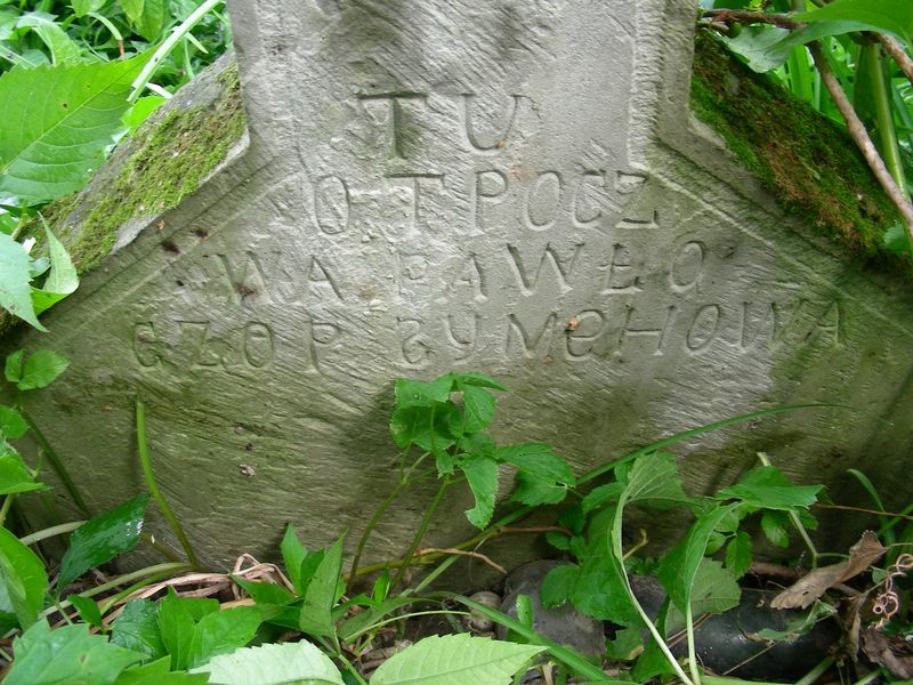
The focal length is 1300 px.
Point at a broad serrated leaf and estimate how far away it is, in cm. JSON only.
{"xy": [689, 556], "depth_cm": 72.9}
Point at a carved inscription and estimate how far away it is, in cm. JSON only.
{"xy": [503, 272], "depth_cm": 79.0}
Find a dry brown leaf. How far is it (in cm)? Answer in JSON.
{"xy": [831, 574], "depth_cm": 85.9}
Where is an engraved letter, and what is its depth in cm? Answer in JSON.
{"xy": [556, 263], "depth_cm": 79.2}
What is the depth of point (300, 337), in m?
0.798
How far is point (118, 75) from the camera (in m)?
0.744
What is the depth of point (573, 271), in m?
0.796
